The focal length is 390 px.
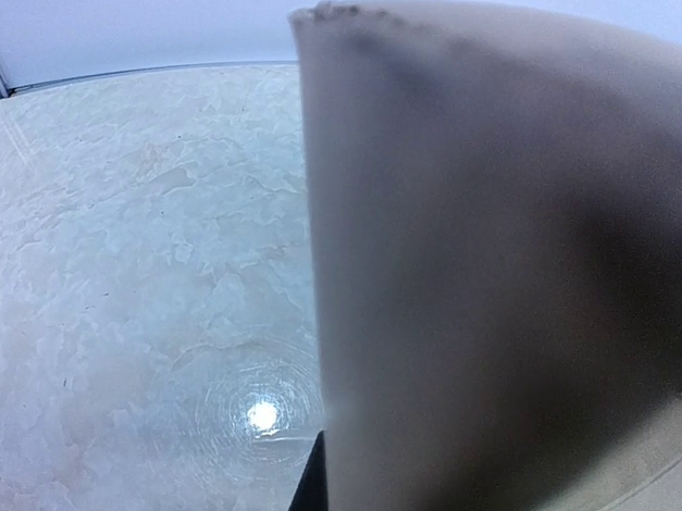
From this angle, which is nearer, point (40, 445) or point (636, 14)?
point (40, 445)

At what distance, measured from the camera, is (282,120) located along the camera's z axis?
0.364 meters

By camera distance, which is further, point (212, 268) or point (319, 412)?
point (212, 268)

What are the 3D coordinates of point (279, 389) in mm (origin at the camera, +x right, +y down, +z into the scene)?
(-39, 85, 231)

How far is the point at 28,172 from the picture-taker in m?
0.302

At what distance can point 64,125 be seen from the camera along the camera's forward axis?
341 millimetres

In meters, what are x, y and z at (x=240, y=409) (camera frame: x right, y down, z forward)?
(-0.062, 0.096, 0.221)

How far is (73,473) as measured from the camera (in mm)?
179

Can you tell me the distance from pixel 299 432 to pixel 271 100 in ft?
1.055

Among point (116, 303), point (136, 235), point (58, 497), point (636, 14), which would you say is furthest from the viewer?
point (636, 14)

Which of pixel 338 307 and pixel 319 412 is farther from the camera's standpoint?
pixel 338 307

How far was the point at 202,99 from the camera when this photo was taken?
374 mm

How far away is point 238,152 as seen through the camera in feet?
1.098

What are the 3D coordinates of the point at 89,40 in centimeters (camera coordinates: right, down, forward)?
(-33.1, -28.3, 37.5)

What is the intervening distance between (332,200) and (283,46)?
0.271 metres

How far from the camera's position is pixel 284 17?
405 mm

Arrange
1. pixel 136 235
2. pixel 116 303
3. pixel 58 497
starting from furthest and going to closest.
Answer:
pixel 136 235 → pixel 116 303 → pixel 58 497

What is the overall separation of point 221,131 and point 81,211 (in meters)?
0.154

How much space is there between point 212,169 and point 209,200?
0.119 ft

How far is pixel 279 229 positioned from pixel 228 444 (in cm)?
16.1

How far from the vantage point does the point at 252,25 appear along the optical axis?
0.410 metres

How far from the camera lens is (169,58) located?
42.6 centimetres

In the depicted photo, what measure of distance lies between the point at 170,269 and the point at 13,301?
0.481 feet
